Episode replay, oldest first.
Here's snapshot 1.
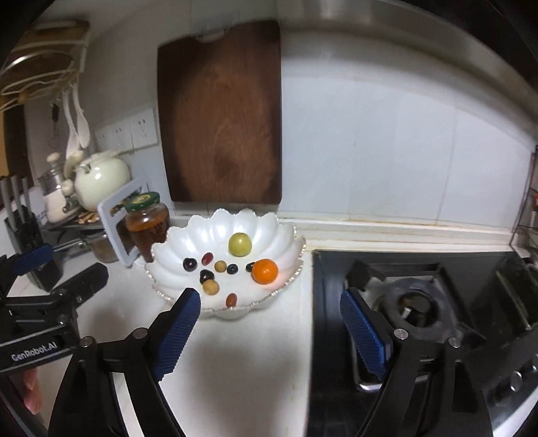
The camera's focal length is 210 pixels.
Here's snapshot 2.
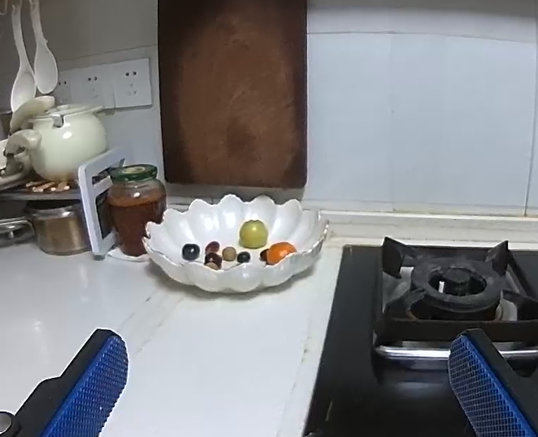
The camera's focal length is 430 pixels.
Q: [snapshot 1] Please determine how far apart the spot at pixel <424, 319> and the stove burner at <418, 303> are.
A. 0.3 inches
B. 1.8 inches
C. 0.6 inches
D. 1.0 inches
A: D
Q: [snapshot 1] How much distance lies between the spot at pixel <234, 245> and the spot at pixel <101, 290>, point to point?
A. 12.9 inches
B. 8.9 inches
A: A
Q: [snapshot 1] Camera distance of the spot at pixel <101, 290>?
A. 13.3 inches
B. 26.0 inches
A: A
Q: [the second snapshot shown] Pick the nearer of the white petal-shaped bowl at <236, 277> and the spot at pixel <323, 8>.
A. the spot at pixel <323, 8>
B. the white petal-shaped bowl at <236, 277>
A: B
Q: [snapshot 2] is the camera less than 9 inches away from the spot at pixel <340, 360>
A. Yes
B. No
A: B
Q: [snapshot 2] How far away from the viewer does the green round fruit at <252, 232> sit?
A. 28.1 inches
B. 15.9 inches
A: A
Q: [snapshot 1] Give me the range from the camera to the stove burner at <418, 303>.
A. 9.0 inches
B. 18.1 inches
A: A
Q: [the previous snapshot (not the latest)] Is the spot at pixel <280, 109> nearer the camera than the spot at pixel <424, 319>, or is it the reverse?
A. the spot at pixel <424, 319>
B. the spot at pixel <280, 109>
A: A
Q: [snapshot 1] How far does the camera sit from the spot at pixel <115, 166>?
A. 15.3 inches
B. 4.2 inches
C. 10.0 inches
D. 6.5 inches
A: A
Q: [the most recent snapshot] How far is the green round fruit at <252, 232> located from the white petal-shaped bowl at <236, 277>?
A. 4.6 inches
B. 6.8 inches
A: B
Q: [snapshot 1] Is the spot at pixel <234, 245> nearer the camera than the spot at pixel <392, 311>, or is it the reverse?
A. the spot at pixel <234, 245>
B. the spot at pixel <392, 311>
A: B
